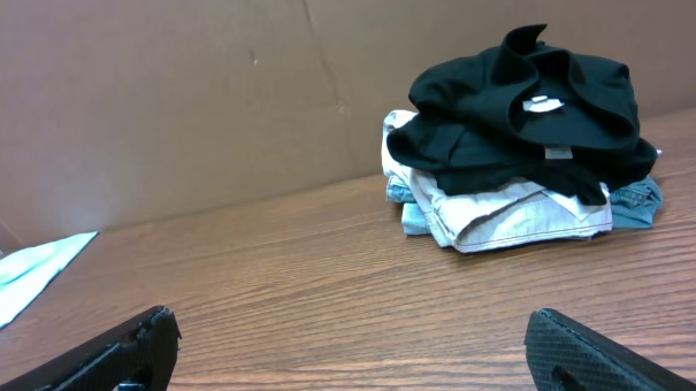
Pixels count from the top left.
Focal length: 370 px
whats closer to the camera the brown cardboard wall at column 193, row 89 or the black garment at column 527, row 106 the black garment
Could you estimate how far the blue shirt at column 27, row 278 is from the camera? 26.4 inches
Give the 3D distance separating point column 321, row 78 and the blue shirt at column 27, row 278. 25.0 inches
Estimate the camera's range to point column 497, row 191. 14.4 inches
Under 42 inches from the camera, point column 675, row 68? yes
